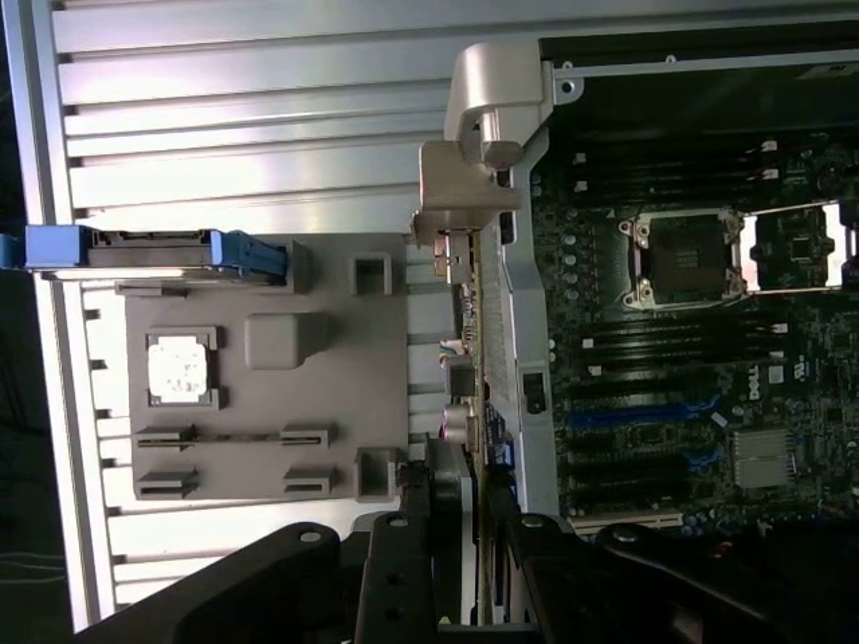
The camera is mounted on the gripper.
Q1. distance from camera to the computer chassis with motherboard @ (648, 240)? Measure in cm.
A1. 40.0 cm

